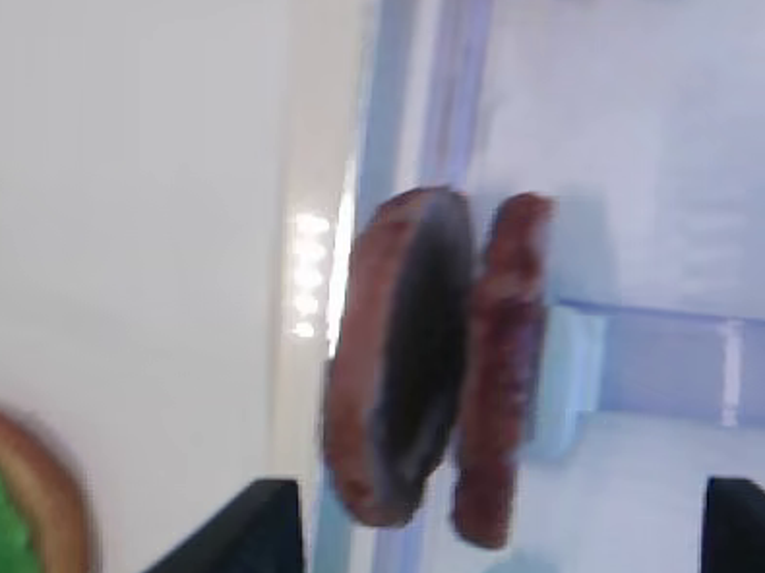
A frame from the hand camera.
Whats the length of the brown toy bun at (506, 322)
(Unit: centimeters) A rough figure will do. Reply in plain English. Roughly 9 centimeters at its longest.
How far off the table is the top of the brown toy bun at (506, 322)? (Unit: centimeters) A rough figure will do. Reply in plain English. It reaches 9 centimeters.
